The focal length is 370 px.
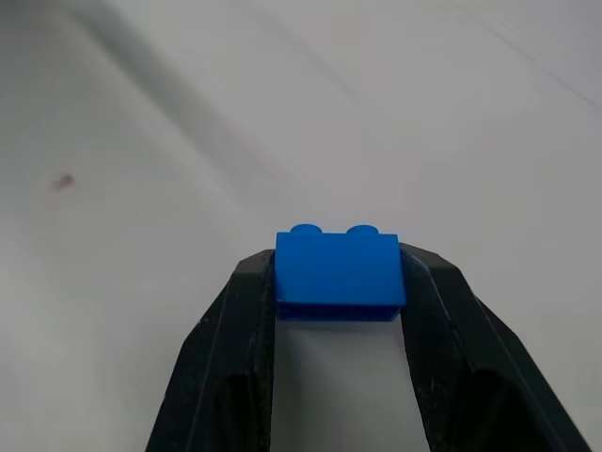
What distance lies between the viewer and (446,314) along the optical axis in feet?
0.216

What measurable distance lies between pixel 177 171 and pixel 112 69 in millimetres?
63

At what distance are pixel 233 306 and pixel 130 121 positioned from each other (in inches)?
4.13

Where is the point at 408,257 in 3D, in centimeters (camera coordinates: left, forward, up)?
(-2.5, 8.4, -0.7)

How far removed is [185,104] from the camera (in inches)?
5.88

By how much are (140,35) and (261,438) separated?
17.4cm

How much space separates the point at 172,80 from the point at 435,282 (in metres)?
0.136

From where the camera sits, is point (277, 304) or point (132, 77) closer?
point (277, 304)

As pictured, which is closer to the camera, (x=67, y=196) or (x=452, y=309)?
(x=452, y=309)

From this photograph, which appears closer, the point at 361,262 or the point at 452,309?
the point at 452,309

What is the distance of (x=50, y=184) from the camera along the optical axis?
124mm

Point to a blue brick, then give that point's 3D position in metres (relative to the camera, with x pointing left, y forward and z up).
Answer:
[339, 268], at (-0.010, 0.086, -0.010)

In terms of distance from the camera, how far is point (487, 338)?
0.205 ft

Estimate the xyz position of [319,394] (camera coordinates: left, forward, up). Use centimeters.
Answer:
(-0.6, 9.4, -4.3)

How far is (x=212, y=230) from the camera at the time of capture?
12.0 cm

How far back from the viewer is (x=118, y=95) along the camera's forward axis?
0.148m

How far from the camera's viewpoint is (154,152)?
13.6 centimetres

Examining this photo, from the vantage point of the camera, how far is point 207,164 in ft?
0.443
